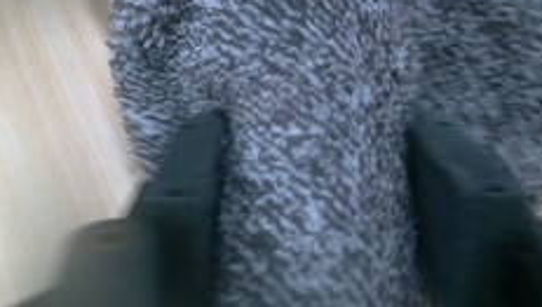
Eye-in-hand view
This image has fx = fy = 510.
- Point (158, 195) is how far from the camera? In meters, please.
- Approx. 0.074 meters
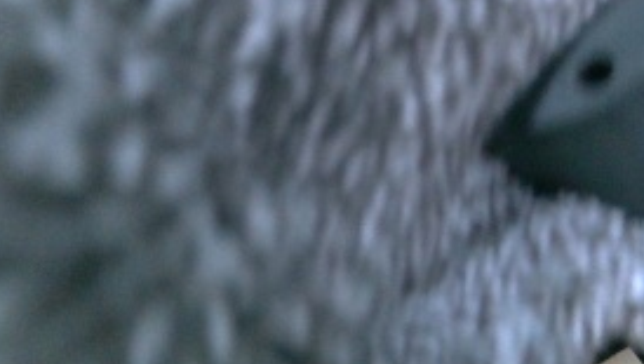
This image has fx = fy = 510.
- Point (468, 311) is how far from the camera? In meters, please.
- Approx. 0.035 meters
